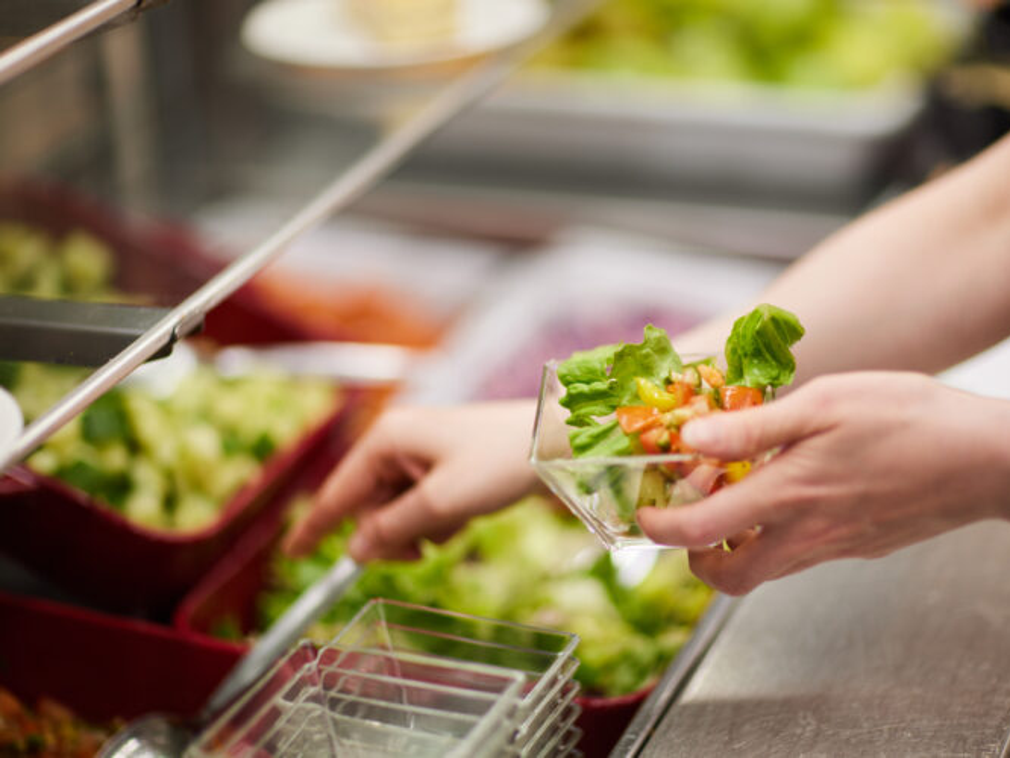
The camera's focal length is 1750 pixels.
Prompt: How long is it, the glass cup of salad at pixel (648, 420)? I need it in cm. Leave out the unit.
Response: 12.5

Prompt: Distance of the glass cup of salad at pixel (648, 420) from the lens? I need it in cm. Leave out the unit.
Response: 71.7

